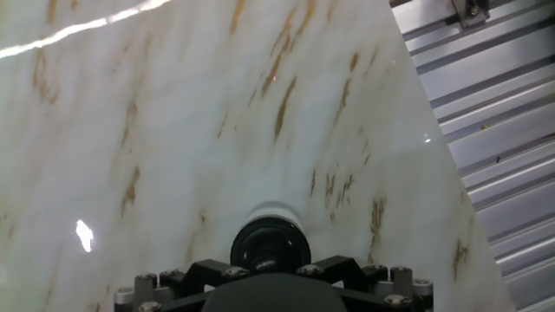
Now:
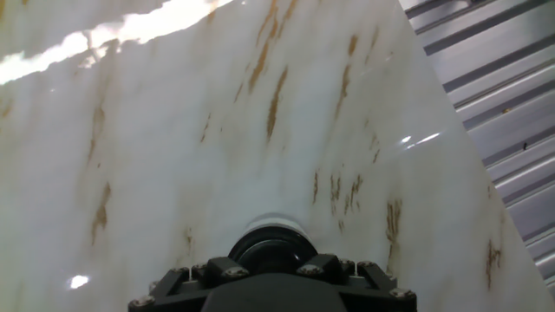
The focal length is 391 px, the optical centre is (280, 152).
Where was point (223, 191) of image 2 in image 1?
[233, 180]
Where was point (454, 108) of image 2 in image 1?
[438, 123]
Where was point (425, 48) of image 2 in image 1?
[417, 67]
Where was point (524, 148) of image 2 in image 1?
[497, 161]
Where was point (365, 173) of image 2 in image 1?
[356, 174]
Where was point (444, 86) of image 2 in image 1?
[431, 102]
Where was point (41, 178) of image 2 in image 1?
[81, 158]
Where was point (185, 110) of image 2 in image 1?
[205, 109]
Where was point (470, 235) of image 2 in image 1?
[442, 233]
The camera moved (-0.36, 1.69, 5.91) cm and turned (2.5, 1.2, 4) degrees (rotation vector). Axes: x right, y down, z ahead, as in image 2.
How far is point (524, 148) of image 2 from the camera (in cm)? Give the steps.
In image 1: (497, 161)
Lens distortion: small
Without the rotation = (497, 161) rotated by (-2.5, -1.2, -4) degrees = (487, 163)
Disparity in x = 487 - 524 = -37 px
Pixels from centre = 487 - 280 = 207 px
Depth = (focal length * move right - pixels from centre * move ahead) / disparity = (391 * (-0.36) - 207 * 5.91) / (-37) = (-140.76 - 1223.37) / (-37) = -1364.13 / (-37) = 36.9 cm
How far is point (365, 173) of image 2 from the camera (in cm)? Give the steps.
In image 1: (356, 174)
Lens distortion: small
Without the rotation = (356, 174) rotated by (-2.5, -1.2, -4) degrees = (350, 186)
Disparity in x = 350 - 365 = -15 px
Pixels from centre = 350 - 280 = 70 px
Depth = (focal length * move right - pixels from centre * move ahead) / disparity = (391 * (-0.36) - 70 * 5.91) / (-15) = (-140.76 - 413.7) / (-15) = -554.46 / (-15) = 37.0 cm
